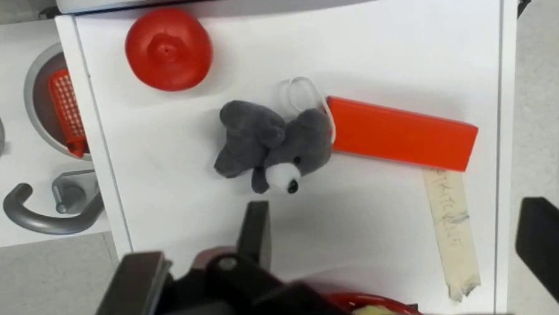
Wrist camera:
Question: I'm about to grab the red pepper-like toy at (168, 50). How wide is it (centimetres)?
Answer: 3.9 centimetres.

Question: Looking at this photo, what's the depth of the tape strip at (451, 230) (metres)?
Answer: 0.304 metres.

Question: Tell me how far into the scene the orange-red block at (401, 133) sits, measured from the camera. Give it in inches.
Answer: 10.5 inches.

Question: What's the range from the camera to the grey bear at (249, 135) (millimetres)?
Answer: 240 millimetres.

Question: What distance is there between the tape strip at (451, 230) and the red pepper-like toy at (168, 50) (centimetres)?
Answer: 20.8 centimetres.

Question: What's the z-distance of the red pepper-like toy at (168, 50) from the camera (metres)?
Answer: 0.210 metres.

